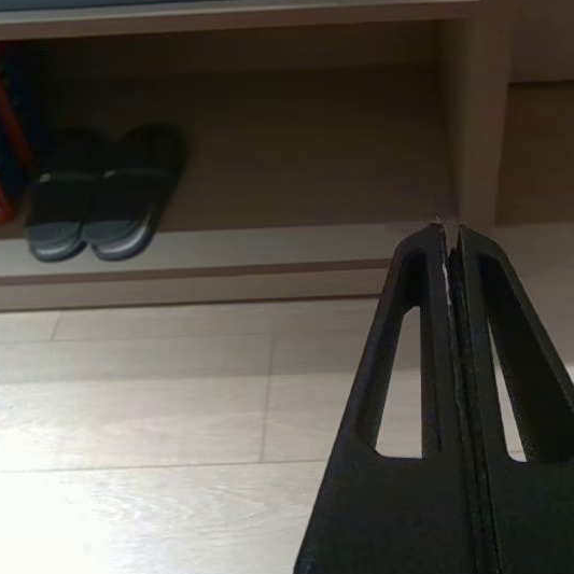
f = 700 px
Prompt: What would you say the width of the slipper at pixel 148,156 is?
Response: 10.3 cm.

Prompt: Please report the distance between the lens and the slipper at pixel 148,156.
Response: 106.1 cm.

